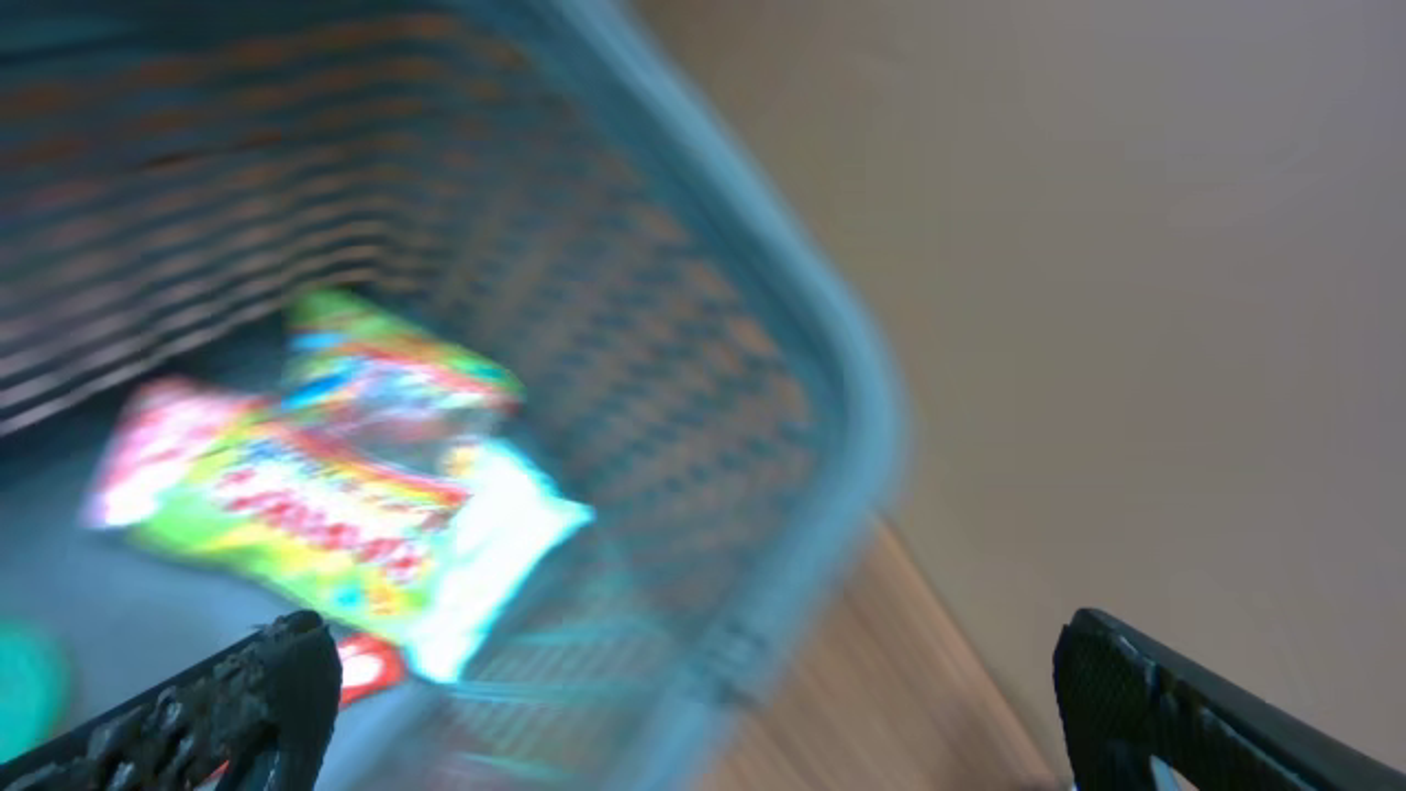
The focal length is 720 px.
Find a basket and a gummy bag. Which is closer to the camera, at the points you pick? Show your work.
Basket: pixel (455, 154), depth ≈ 37.0 cm
Gummy bag: pixel (392, 387), depth ≈ 42.0 cm
Depths: 37.0 < 42.0
Answer: basket
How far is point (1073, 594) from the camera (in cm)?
59.9
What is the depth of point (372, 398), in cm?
41.4
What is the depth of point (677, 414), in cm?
38.8
